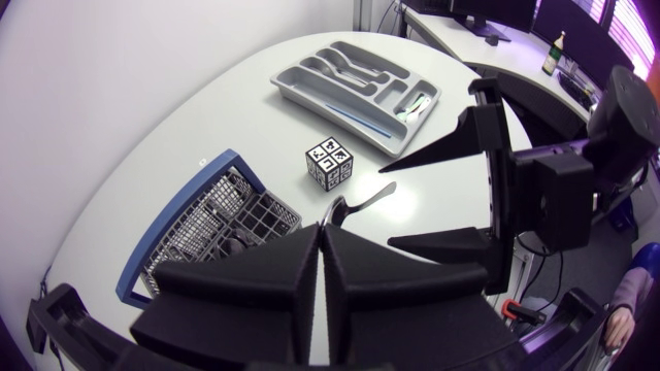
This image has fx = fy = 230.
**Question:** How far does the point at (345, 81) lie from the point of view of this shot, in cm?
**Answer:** 58

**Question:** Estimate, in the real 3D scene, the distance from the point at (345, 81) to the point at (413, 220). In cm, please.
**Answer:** 39

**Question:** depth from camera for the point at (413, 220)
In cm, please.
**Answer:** 39

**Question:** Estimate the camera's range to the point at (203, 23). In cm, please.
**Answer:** 54

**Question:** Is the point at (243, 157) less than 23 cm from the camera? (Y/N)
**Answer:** N

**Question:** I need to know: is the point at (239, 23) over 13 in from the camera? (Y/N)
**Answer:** Y

